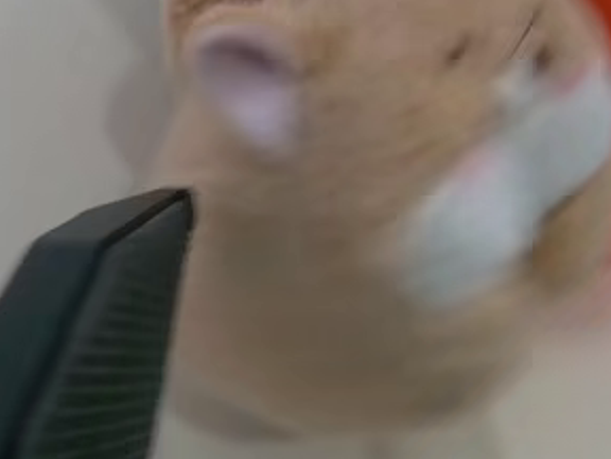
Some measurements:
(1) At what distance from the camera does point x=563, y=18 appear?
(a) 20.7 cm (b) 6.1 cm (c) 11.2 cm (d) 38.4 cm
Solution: c
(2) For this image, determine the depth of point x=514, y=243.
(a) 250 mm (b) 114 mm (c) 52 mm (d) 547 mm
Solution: b
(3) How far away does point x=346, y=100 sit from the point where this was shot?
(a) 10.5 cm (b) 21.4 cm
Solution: a
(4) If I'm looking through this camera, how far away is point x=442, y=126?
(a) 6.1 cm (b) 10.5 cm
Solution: b
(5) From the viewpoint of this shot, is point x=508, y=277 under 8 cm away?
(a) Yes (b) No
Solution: b
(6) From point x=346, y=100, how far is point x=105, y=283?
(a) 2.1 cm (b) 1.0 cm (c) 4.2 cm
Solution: c
